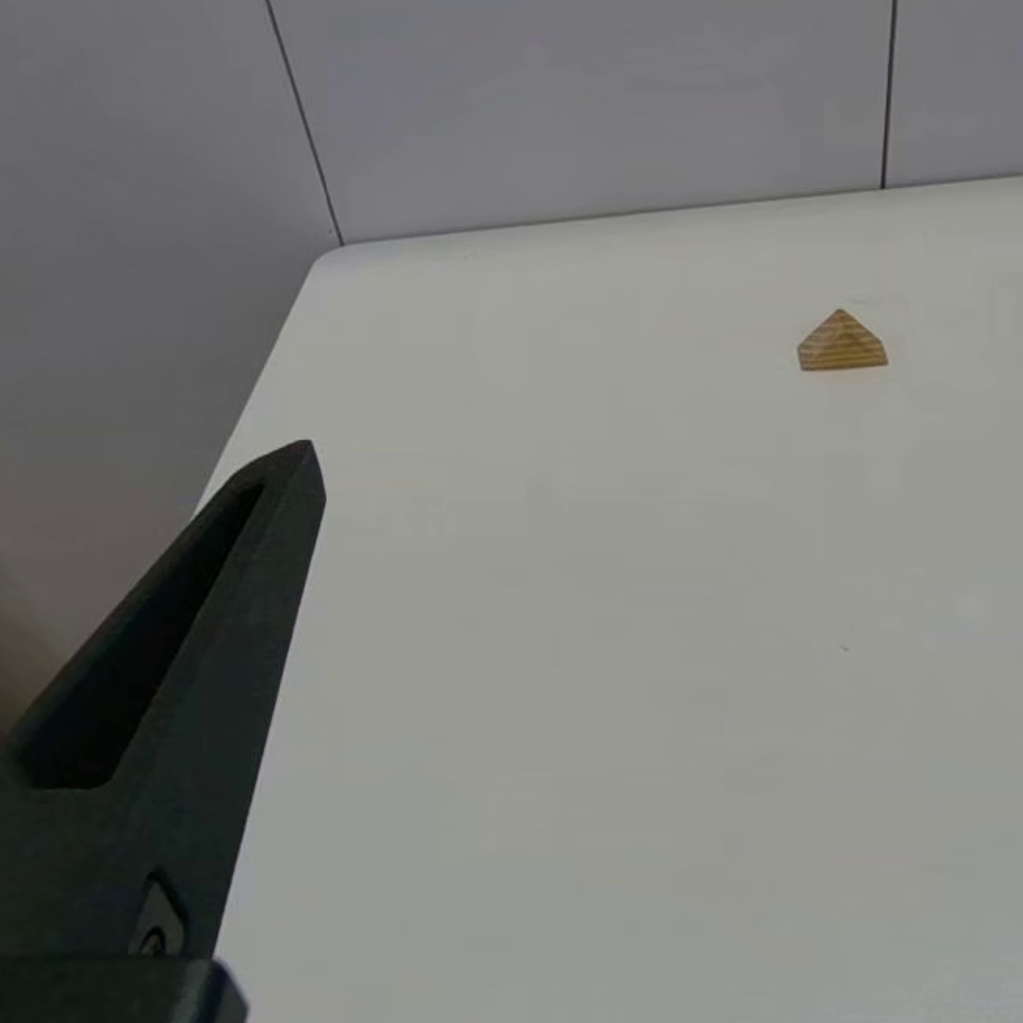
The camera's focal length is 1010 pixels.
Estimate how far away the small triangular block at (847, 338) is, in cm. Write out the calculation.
Physical span: about 4.1 cm
Edges: (801, 342), (876, 336)
Apparent span = sqrt((876 - 801)^2 + (342 - 336)^2) = 75 px
Depth = focal length * physical span / apparent span = 1010 * 4.1 / 75 = 55.2 cm
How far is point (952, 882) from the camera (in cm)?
32.8
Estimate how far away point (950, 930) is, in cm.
31.6
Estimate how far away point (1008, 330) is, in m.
0.567
